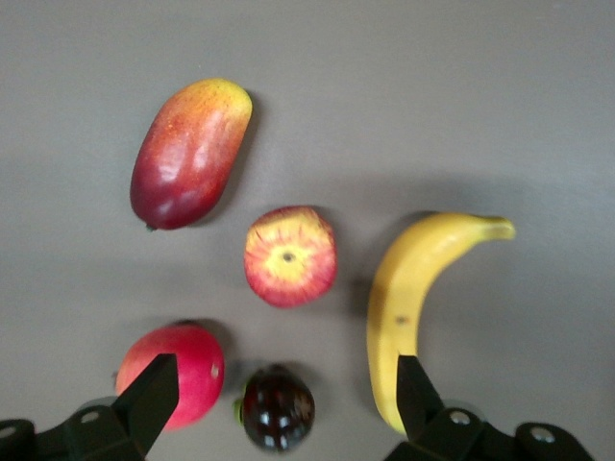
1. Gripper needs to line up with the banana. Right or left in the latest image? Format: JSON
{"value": "right"}
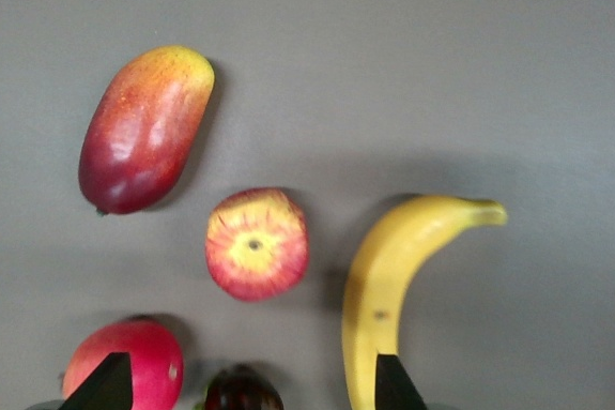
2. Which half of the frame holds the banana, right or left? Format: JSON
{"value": "right"}
